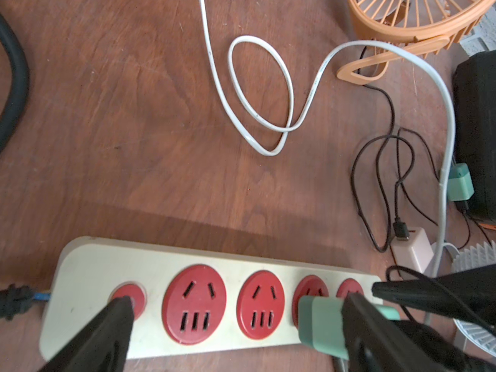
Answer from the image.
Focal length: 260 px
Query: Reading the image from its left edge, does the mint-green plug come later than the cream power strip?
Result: yes
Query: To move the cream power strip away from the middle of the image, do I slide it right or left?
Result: left
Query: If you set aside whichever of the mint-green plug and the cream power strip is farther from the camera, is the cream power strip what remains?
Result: yes
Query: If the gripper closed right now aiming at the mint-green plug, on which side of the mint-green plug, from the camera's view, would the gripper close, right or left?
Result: left
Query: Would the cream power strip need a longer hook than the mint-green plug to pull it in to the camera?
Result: no
